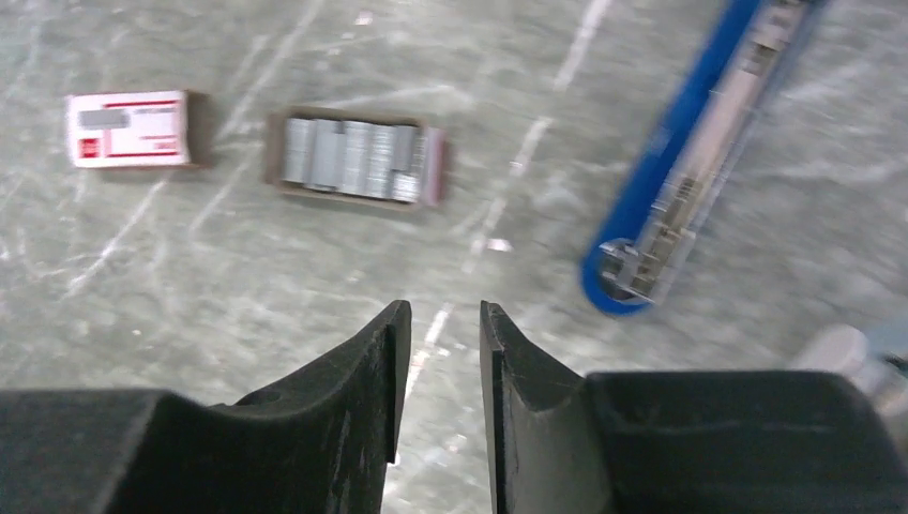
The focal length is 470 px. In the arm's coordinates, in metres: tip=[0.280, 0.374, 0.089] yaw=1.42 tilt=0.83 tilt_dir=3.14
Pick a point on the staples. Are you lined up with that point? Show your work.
Staples: at (353, 159)
Spot straight below the gripper: (477, 285)
Offset right in the image ≈ -0.059 m
Offset up in the image ≈ 0.061 m
Image right, in the arm's axes = (cos(yaw), sin(yaw)) = (cos(1.42), sin(1.42)) = (0.150, 0.989)
Image up, in the arm's axes = (-sin(yaw), cos(yaw)) = (-0.989, 0.150)
Move = offset right × image right + offset up × image up = -0.059 × (0.150, 0.989) + 0.061 × (-0.989, 0.150) = (-0.069, -0.049) m
New position = tip + move = (0.280, 0.374) + (-0.069, -0.049) = (0.211, 0.325) m
Distance to move = √((-0.069)² + (-0.049)²) = 0.085 m
Lined up (within 0.02 m)? 0.085 ≥ 0.02, so no
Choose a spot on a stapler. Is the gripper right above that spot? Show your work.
Stapler: at (696, 139)
Spot straight below the gripper: (477, 285)
Offset right in the image ≈ 0.091 m
Offset up in the image ≈ 0.062 m
Image right, in the arm's axes = (cos(yaw), sin(yaw)) = (cos(1.42), sin(1.42)) = (0.150, 0.989)
Image up, in the arm's axes = (-sin(yaw), cos(yaw)) = (-0.989, 0.150)
Move = offset right × image right + offset up × image up = 0.091 × (0.150, 0.989) + 0.062 × (-0.989, 0.150) = (-0.048, 0.099) m
New position = tip + move = (0.280, 0.374) + (-0.048, 0.099) = (0.232, 0.473) m
Distance to move = √((-0.048)² + 0.099²) = 0.110 m
Lined up (within 0.02 m)? 0.110 ≥ 0.02, so no
